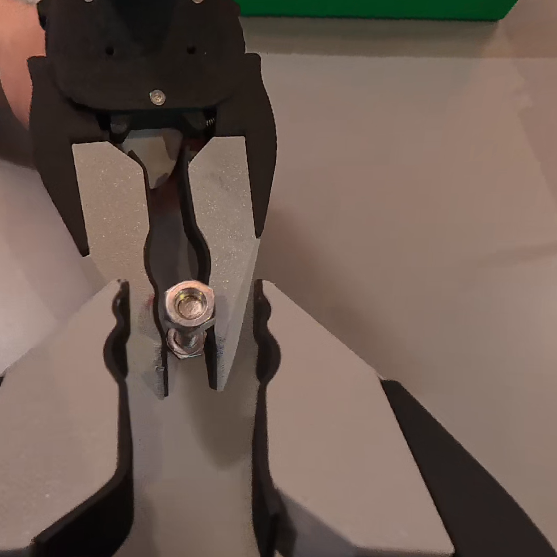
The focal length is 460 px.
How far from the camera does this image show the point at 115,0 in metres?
0.169

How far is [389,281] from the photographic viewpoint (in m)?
0.297

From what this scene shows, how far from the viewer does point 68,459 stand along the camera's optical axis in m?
0.067

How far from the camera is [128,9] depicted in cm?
17.1

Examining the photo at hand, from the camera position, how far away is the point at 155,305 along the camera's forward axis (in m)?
0.167

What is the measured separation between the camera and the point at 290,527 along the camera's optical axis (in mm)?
67

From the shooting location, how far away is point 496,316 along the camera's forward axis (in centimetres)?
30.0

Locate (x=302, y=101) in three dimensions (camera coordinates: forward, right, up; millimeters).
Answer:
(358, 11, 126)

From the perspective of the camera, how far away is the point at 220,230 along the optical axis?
0.595 ft

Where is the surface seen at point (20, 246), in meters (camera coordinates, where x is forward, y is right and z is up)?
(0.252, -0.156, 0.019)

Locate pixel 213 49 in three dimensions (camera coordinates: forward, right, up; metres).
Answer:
(0.182, -0.027, 0.085)

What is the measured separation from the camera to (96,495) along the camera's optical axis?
0.062 m
